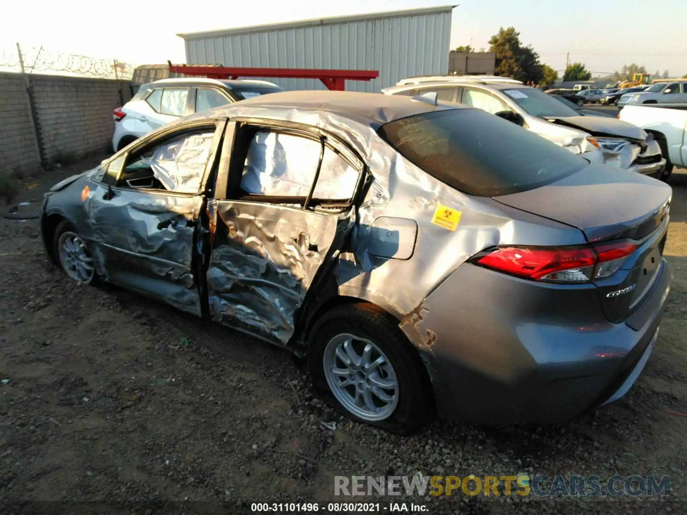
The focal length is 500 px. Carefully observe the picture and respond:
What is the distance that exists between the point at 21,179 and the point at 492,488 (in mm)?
10253

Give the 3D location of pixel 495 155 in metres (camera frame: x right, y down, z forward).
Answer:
(0.83, -0.56, 2.73)

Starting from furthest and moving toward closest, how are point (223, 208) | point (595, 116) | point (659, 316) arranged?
point (595, 116)
point (223, 208)
point (659, 316)

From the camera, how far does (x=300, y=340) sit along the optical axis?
2.92 metres

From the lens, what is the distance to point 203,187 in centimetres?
320

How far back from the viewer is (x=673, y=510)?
2184 millimetres

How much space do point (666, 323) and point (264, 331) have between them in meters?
2.99

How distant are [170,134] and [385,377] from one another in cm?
228

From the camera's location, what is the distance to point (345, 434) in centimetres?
270

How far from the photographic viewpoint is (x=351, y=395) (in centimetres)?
281

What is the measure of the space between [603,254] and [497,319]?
52 centimetres

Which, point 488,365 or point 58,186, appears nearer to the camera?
point 488,365

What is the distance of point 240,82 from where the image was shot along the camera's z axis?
26.2 feet

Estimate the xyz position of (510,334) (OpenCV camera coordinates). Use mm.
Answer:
(707, 329, 2117)

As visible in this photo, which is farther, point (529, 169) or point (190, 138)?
point (190, 138)

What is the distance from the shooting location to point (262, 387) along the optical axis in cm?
312

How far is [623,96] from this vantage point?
23516 mm

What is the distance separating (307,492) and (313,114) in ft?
6.47

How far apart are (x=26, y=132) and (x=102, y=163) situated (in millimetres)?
7299

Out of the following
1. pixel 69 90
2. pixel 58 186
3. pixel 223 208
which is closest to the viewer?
pixel 223 208

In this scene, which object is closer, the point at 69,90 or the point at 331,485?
the point at 331,485

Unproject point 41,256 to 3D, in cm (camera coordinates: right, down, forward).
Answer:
(-315, -1, 520)

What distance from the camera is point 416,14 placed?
540 inches
